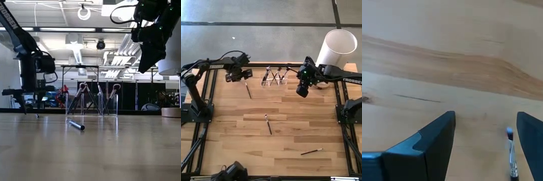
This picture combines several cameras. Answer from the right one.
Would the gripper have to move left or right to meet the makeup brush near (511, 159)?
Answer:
Right.
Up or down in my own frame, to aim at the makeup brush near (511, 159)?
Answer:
Down.
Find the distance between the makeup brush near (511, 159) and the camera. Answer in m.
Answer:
About 0.120 m.
